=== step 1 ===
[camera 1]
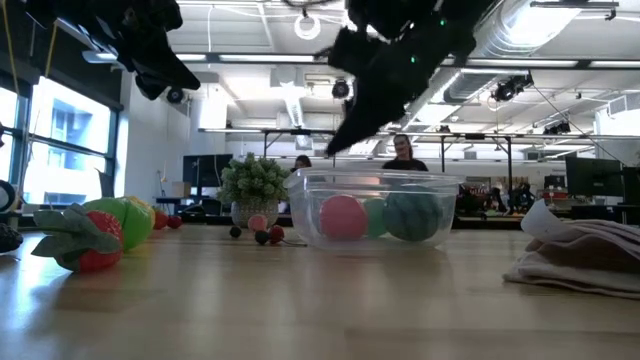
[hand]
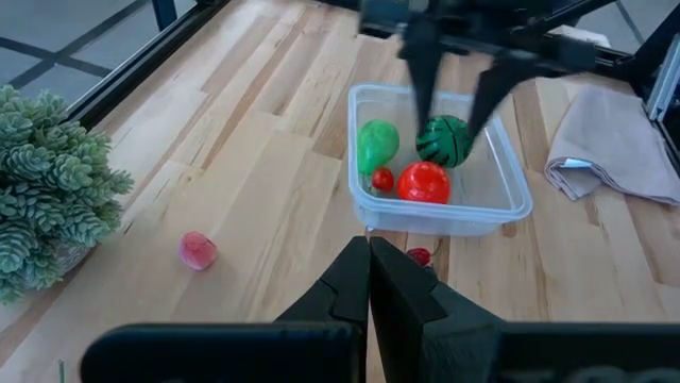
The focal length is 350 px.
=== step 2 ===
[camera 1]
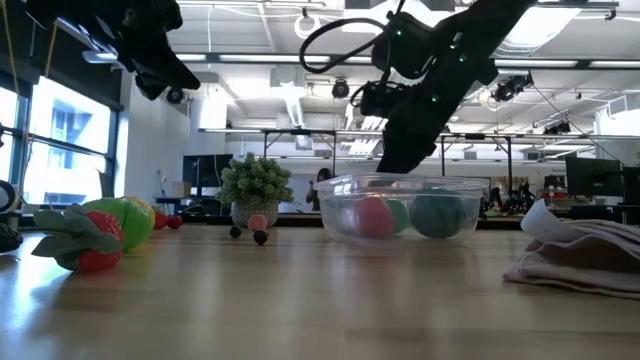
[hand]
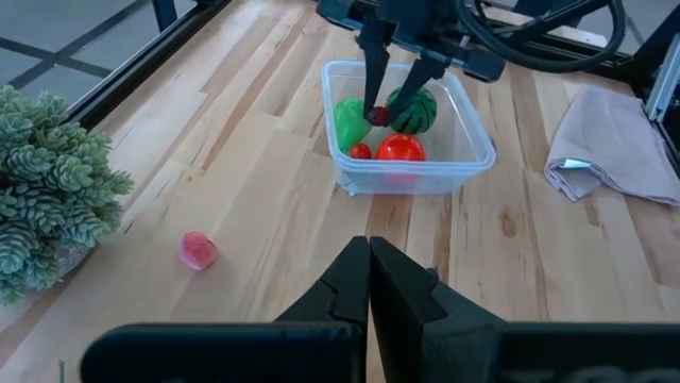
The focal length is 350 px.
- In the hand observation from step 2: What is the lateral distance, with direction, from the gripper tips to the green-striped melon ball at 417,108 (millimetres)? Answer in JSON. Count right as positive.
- {"right_mm": 75}
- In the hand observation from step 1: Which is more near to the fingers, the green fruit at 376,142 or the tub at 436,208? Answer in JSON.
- {"answer": "tub"}
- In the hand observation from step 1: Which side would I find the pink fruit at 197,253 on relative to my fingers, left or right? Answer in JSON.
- {"answer": "left"}
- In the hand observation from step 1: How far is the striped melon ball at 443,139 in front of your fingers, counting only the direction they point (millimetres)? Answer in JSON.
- {"answer_mm": 269}
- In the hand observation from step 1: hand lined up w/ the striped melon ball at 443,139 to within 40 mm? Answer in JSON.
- {"answer": false}
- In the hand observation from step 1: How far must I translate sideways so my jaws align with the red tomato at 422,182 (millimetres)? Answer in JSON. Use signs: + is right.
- {"right_mm": 67}
